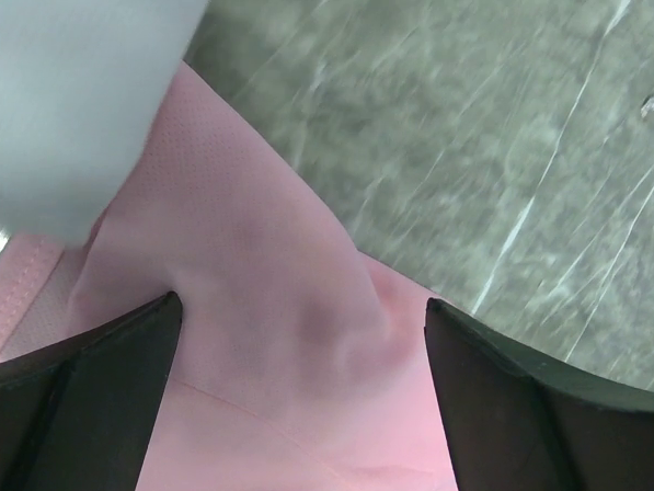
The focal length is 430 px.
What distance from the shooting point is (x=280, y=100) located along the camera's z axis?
144 mm

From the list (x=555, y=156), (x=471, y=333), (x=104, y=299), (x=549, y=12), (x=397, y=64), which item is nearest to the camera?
(x=471, y=333)

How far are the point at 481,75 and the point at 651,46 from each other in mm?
108

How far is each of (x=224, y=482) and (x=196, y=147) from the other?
138 millimetres

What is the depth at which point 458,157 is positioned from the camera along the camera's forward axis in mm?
186

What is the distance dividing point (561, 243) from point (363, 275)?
0.13 meters

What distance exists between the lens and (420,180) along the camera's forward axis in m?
0.18

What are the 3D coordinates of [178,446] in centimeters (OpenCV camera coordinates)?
(-5.8, 7.8, 16.3)

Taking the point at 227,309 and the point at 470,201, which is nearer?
the point at 227,309

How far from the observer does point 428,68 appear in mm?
165

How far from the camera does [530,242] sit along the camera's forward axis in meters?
0.23

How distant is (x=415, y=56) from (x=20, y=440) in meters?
0.16

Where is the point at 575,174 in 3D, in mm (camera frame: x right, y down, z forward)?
(128, -36, 223)

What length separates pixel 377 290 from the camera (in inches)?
7.30

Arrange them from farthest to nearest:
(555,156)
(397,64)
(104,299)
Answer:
(555,156) > (397,64) > (104,299)

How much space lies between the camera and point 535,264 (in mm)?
234

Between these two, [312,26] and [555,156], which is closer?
[312,26]

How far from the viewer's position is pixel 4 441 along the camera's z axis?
0.07 meters

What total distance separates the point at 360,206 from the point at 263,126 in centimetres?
5.1

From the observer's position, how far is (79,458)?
8.7 cm

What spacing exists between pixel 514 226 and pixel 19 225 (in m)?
0.20

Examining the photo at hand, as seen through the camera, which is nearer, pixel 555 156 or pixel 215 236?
pixel 215 236

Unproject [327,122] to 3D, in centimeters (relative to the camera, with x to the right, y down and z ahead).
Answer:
(0.0, -4.4, 15.4)
